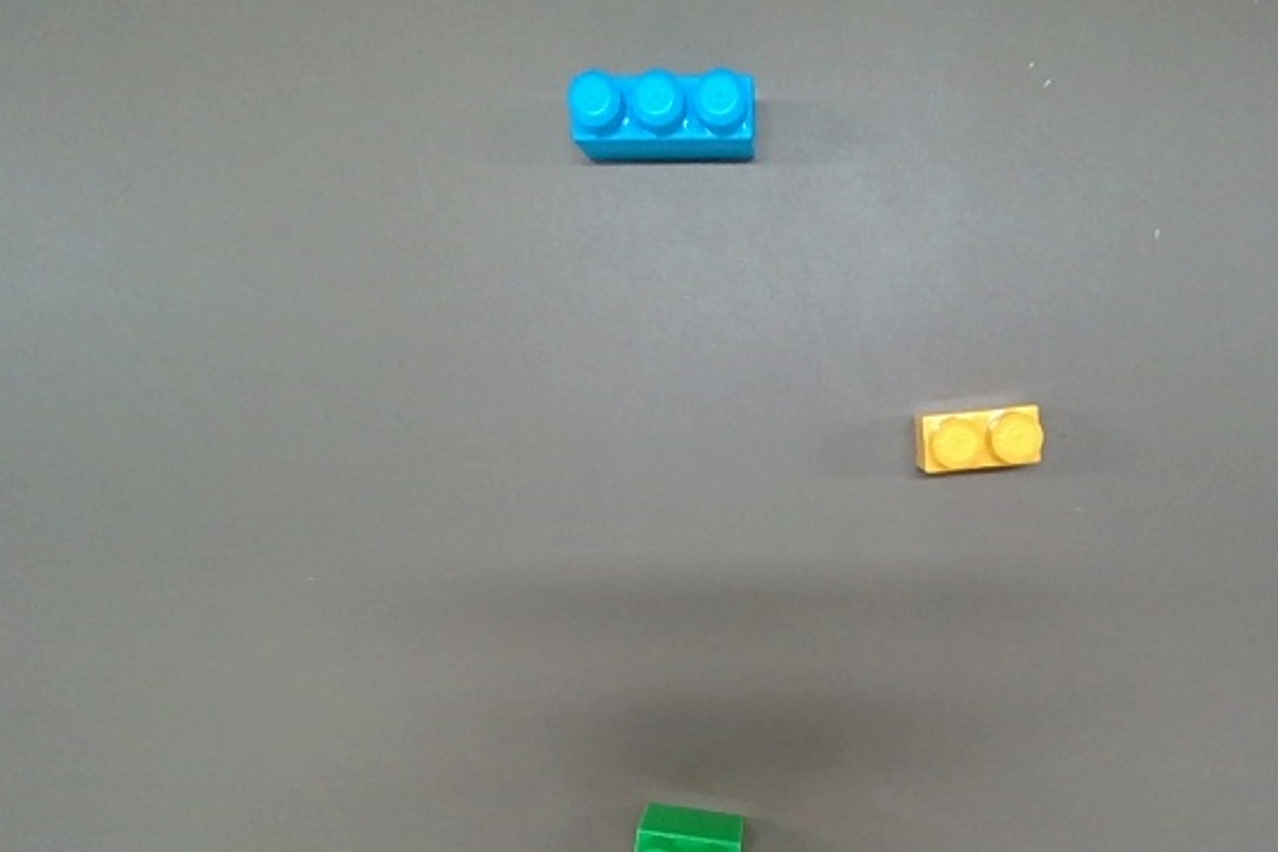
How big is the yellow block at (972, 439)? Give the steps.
True span ≈ 6.5 cm
Edge pixels: (917, 446), (1042, 432)
Span in pixels = √((1042 − 917)² + (446 − 432)²) = 126 px
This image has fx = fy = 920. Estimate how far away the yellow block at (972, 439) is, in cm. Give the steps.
Distance from the camera = focal length × true span / span in pixels = 920 × 6.5 / 126 = 47.5 cm
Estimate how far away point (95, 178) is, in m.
0.52
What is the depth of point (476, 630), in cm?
56.2
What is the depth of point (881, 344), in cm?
52.0
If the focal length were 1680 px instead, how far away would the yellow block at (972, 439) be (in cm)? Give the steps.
Distance from the camera = focal length × true span / span in pixels = 1680 × 6.5 / 126 = 86.7 cm
